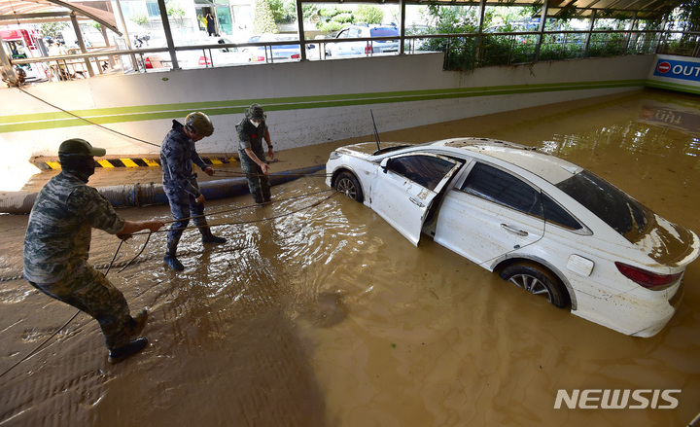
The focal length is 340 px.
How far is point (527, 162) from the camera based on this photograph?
3611 millimetres

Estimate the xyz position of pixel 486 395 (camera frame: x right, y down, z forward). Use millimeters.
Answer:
(1077, 1433, 2699)

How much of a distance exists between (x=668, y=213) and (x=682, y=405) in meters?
3.67

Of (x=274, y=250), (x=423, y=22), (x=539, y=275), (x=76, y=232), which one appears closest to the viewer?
(x=76, y=232)

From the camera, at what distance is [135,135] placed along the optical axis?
301 inches

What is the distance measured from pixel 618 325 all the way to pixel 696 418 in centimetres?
96

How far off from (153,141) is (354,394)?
7487mm

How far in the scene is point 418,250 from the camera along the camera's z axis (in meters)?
4.41

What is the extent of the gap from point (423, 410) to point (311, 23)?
20.9 meters

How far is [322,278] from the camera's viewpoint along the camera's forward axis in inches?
157

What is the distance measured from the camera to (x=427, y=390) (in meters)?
2.75

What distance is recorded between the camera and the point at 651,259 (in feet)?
9.12

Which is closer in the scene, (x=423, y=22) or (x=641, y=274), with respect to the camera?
(x=641, y=274)

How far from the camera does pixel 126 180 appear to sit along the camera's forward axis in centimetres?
687

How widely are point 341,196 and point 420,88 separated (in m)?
5.75

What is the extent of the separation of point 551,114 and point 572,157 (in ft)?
15.4

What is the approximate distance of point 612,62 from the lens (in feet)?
44.1

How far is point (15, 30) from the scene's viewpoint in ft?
49.3

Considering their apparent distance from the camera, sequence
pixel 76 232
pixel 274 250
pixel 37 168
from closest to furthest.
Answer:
1. pixel 76 232
2. pixel 274 250
3. pixel 37 168

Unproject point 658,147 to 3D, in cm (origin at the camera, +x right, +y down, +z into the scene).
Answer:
(736, -158, 816)

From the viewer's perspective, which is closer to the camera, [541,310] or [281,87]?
[541,310]

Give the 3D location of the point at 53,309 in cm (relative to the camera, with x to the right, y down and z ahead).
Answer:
(-311, 101, 360)

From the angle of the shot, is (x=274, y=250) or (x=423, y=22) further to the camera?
(x=423, y=22)
